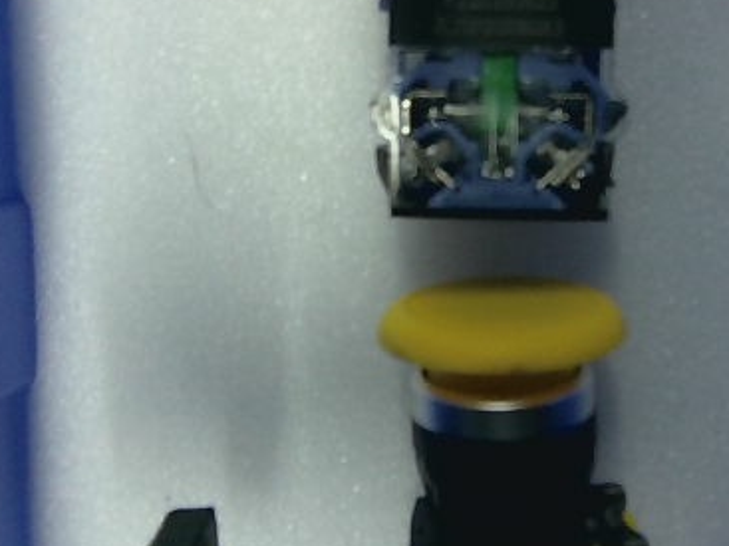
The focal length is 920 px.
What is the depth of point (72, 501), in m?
0.172
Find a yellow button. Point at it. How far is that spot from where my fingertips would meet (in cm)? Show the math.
Where the fingertips would meet: pixel (507, 526), depth ≈ 16.0 cm
Yellow button: pixel (485, 326), depth ≈ 14.4 cm
Ahead = object depth - fingertip depth = 14.4 - 16.0 = -1.6 cm
Right of the fingertips ≈ -0.5 cm
Down from the fingertips ≈ -3.7 cm
Distance = √(ahead² + right² + down²) = √((-1.6)² + (-0.5)² + (-3.7)²) = 4.1 cm
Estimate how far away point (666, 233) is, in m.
0.168
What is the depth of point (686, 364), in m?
0.170
